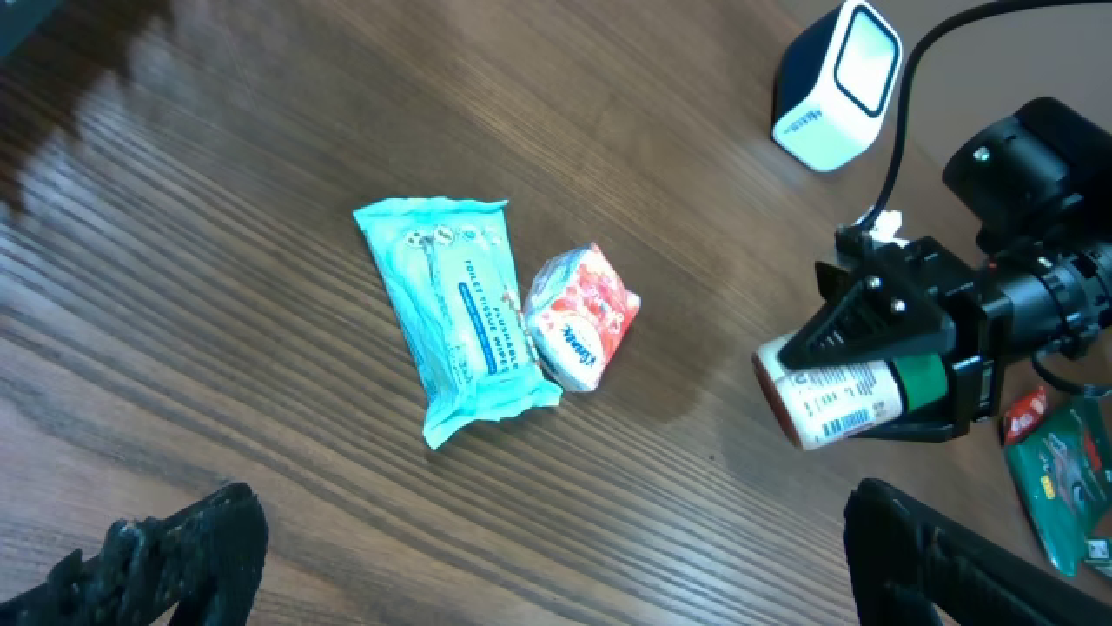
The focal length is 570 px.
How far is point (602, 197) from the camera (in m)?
0.391
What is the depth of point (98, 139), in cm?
24.2
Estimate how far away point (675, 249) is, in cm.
41.7
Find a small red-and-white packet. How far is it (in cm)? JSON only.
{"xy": [581, 305], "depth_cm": 31.4}
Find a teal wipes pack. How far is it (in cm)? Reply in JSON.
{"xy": [438, 240], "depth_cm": 28.4}
